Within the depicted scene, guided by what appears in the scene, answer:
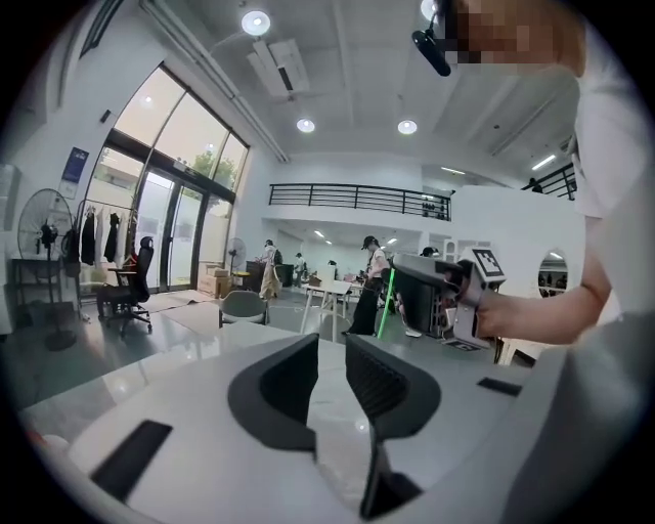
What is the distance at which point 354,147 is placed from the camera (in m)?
4.672

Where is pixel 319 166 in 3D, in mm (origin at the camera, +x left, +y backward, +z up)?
(371, -5055, 3361)

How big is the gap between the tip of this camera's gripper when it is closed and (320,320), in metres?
3.182

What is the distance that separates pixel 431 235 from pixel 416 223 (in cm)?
60.4

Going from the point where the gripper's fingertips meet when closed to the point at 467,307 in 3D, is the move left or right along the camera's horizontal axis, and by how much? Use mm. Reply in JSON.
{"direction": "right", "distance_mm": 183}

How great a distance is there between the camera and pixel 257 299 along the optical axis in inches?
54.98

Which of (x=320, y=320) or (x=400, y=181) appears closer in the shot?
(x=320, y=320)

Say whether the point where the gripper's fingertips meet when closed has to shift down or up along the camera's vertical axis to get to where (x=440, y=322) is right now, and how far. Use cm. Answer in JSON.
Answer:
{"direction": "down", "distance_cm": 4.2}

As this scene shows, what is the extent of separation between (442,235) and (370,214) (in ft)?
7.428

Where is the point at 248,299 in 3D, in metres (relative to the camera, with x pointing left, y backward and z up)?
(0.773, -1.337, -0.375)

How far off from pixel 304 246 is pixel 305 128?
191.64 inches

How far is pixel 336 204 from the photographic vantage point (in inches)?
191.04

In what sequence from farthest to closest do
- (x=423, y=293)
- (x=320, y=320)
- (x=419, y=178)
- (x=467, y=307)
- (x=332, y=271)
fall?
(x=419, y=178), (x=320, y=320), (x=332, y=271), (x=423, y=293), (x=467, y=307)

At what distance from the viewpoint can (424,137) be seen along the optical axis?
4052 mm

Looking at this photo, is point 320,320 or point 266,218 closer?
point 320,320

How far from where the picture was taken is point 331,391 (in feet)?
1.329

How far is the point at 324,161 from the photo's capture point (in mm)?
5036

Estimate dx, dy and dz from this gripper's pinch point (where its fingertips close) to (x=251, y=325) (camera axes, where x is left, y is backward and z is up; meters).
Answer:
(0.437, -0.641, -0.308)

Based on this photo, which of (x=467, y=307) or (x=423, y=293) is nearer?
(x=467, y=307)

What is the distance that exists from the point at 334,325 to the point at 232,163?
499.0 centimetres

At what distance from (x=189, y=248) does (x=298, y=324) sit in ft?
9.920

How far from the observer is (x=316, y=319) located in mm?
3059

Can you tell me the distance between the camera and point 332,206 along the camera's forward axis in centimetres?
484.6

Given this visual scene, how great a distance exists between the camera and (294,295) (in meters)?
4.878

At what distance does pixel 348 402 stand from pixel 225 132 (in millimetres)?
5534

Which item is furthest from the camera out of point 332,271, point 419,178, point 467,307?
point 419,178

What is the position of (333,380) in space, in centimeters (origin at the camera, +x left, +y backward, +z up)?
(-1.0, -46.0, -42.1)
